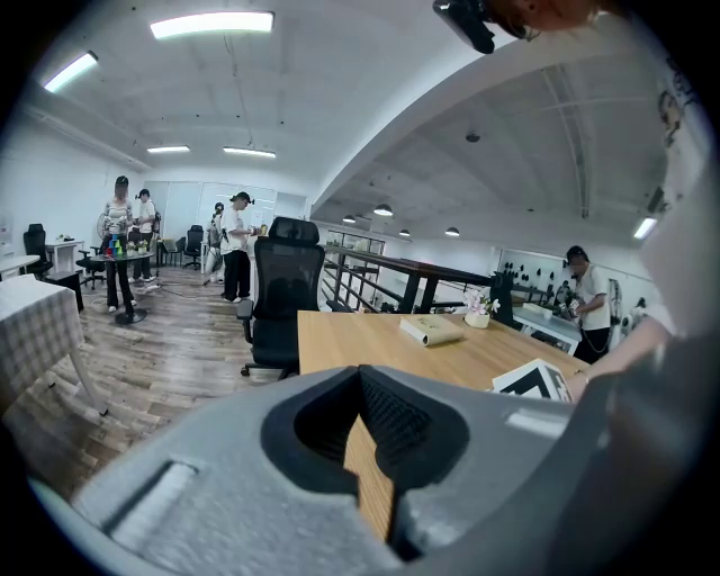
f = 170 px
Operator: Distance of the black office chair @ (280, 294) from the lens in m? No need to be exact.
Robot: 1.2
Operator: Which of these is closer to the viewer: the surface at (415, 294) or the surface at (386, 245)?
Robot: surface at (415, 294)
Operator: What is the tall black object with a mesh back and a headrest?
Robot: An office chair
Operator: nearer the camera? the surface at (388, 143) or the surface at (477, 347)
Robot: surface at (477, 347)
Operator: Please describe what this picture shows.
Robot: A wide-angle view past a gripper with black jaws shows a bright indoor workspace with a wooden table, office chairs and several people standing at tables in the background.
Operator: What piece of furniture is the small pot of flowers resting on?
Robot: The wooden table
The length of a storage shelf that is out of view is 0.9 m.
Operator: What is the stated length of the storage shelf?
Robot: 0.9 m
